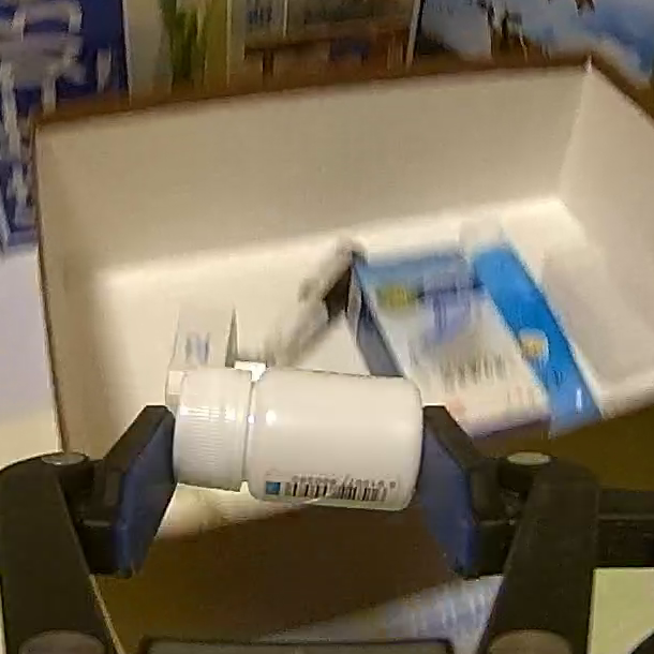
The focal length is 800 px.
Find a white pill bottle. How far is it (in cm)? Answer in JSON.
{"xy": [305, 434], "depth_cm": 14.0}
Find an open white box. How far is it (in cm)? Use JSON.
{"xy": [619, 181], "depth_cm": 47.4}
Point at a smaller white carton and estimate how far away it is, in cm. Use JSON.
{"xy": [203, 344], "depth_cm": 36.7}
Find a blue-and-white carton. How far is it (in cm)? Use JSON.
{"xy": [479, 332], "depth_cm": 39.2}
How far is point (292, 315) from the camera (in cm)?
45.0
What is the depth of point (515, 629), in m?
0.064
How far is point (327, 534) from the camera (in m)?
0.246
